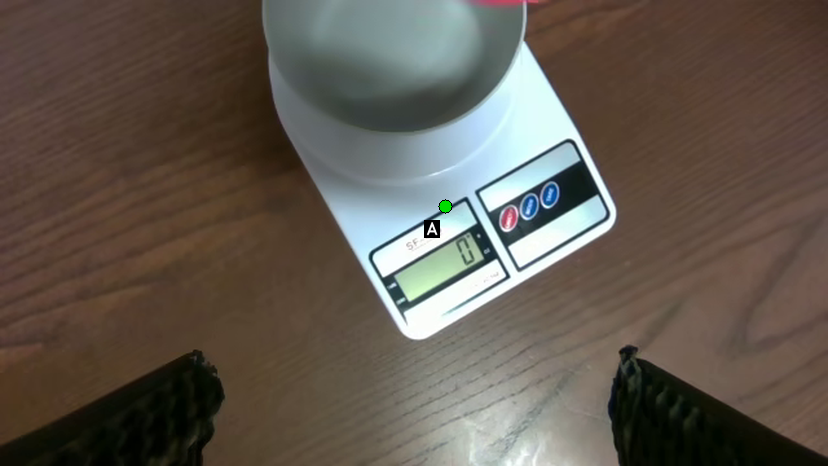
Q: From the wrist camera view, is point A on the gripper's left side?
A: no
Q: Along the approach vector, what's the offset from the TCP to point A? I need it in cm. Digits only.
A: 15.9
